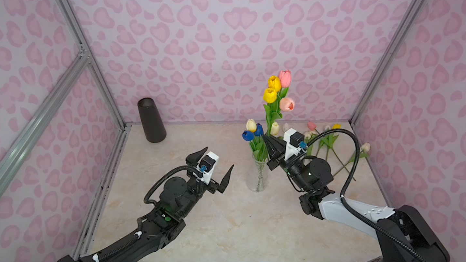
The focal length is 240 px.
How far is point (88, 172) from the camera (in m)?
0.989
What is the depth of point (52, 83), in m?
0.786
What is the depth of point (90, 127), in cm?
101.3
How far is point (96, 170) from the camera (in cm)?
104.6
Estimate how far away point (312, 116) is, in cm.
124.4
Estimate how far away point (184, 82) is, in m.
1.080
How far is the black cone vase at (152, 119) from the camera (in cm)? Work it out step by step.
Edge pixels: (145, 96), (158, 142)
Actual span ~ 22.6 cm
Span in pixels = sqrt((158 - 145)**2 + (142 - 96)**2) = 48 px
Depth = focal length * actual span / span in pixels = 240 * 22.6 / 48 = 113.0 cm
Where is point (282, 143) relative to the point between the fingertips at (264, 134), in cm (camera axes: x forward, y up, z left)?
-4.0, -2.8, -4.7
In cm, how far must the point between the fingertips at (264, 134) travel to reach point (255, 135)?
6.9
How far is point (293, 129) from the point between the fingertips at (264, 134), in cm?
11.7
